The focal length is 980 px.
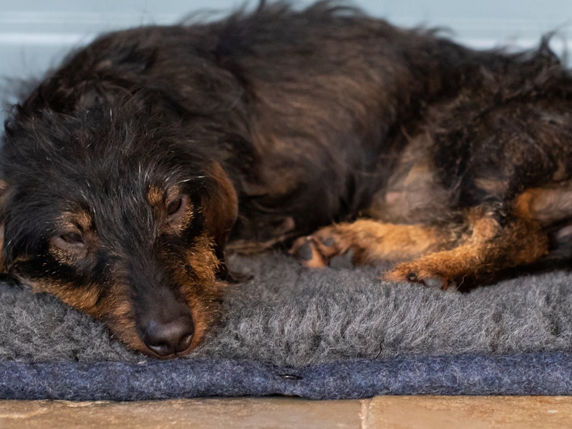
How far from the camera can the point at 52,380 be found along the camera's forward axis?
6.99 ft

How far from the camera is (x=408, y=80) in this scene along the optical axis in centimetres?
303

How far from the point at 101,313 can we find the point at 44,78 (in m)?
0.96

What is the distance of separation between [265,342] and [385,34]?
4.36 ft

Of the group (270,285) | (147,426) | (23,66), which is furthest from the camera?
(23,66)

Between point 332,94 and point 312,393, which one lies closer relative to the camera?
point 312,393

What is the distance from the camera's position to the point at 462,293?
8.08ft

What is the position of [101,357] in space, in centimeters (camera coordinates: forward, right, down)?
(219, -40, 31)

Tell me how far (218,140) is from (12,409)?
3.11 feet

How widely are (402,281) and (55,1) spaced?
7.26 ft

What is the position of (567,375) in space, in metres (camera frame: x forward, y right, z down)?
(2.08, 0.60, 0.35)

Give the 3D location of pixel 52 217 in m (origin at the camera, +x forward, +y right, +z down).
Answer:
(2.35, -0.54, 0.01)

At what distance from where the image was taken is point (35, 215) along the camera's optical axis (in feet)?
7.80

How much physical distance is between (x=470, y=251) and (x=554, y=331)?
0.48m

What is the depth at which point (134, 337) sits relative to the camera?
2.19 meters

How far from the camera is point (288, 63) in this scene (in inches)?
118

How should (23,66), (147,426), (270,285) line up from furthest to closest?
(23,66) → (270,285) → (147,426)

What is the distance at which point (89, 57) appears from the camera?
2862mm

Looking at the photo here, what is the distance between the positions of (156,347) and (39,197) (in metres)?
0.49

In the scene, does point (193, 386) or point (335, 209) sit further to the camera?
point (335, 209)

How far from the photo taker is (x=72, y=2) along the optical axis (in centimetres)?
403

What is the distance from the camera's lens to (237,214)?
2710 millimetres

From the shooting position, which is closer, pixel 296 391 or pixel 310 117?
pixel 296 391
